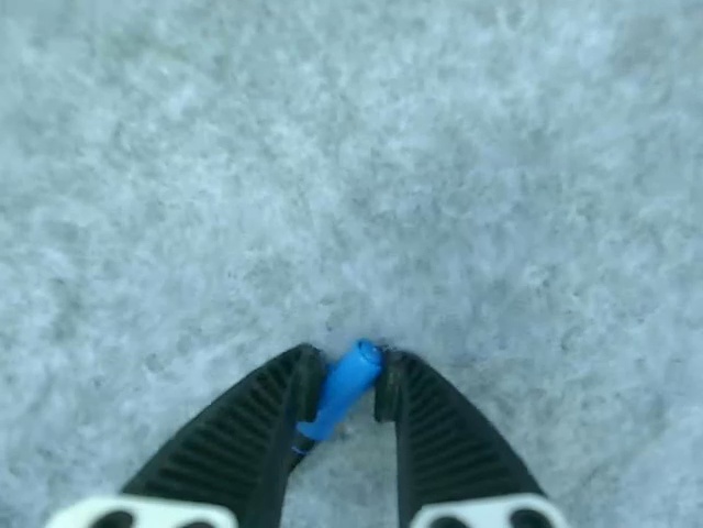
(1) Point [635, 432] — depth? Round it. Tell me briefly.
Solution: The image puts point [635, 432] at a depth of 13 cm.
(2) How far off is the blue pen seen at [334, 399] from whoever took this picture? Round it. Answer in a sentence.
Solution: The range from the camera to the blue pen seen at [334, 399] is 11 cm.
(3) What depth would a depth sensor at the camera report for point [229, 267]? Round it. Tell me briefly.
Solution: The range from the camera to point [229, 267] is 11 cm.
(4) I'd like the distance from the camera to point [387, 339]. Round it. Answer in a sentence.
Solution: In this image, the depth of point [387, 339] is roughly 12 cm.
